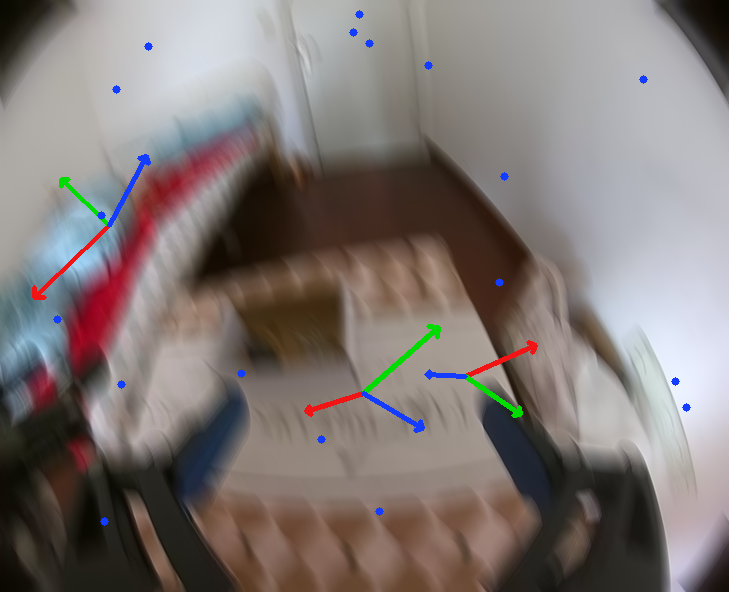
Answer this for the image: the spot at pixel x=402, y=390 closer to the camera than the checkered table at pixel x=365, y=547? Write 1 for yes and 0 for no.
0
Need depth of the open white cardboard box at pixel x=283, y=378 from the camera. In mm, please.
About 320mm
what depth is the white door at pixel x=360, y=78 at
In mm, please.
About 1492mm
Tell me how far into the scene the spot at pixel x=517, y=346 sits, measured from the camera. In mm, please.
About 616mm
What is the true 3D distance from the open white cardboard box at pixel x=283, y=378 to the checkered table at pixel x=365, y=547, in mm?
About 220mm
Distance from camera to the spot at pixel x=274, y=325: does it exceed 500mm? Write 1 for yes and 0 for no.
0
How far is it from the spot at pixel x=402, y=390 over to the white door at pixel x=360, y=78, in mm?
About 2092mm
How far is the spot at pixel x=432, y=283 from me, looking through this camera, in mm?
About 452mm
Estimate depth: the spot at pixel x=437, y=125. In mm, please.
About 1681mm
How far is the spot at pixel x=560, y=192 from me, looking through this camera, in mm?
About 704mm
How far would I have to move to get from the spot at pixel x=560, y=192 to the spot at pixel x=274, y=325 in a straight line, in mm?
About 941mm
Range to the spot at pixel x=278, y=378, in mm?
About 319mm
